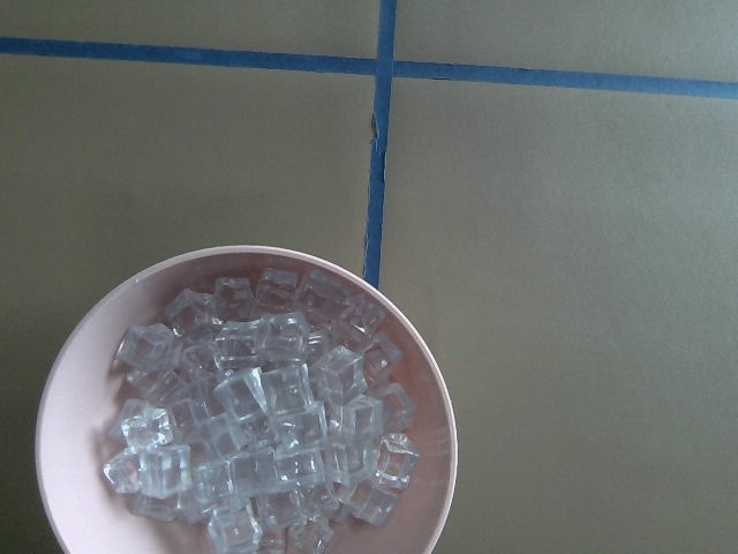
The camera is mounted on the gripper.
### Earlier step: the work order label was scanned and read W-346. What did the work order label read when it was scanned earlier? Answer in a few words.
It read W-346

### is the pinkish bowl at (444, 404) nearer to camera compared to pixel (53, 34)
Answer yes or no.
yes

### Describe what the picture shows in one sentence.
A pink bowl filled with clear, ice-like cubes sits on a brownish surface marked with crossing strips of blue tape.

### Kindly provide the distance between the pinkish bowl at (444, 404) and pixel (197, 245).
Close to 7.5 inches.

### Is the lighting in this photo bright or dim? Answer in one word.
Dim

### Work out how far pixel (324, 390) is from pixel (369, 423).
Around 1.2 inches.

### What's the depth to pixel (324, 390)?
Roughly 11.7 inches from the viewpoint.

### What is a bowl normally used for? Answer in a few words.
Holding food or small items

